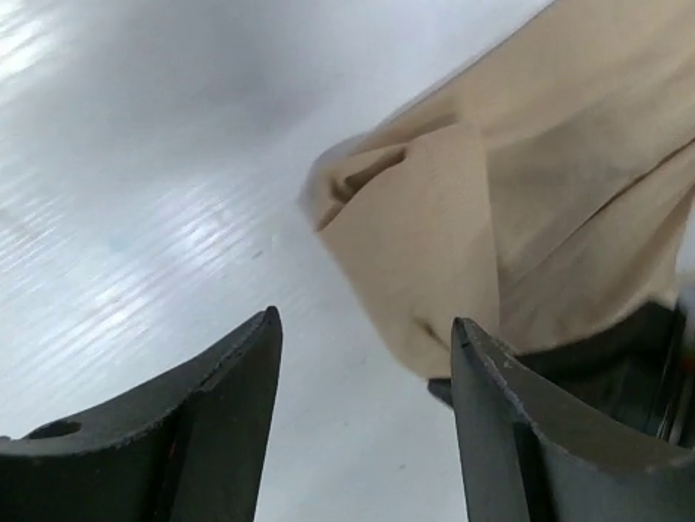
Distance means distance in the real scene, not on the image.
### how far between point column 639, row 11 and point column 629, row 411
18.8 centimeters

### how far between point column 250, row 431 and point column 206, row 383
2.6 centimeters

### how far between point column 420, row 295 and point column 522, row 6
13.5 centimeters

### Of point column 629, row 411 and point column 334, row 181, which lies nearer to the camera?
point column 629, row 411

